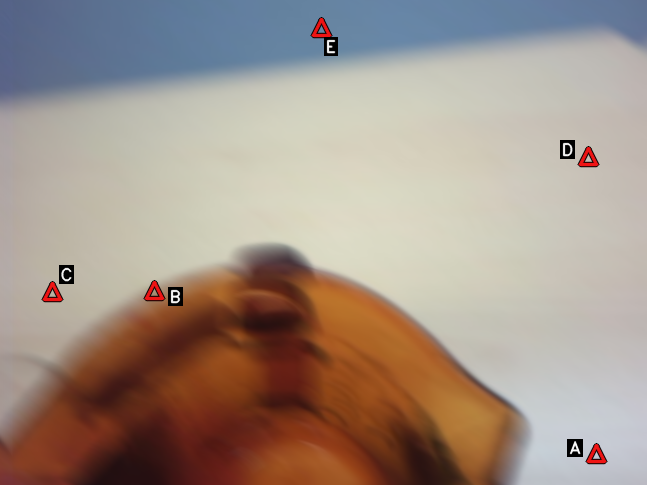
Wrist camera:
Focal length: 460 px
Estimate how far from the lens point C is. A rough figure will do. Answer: 0.24 m.
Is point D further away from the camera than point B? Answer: Yes.
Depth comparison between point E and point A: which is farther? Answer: Point E.
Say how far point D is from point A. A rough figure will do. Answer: 0.20 m.
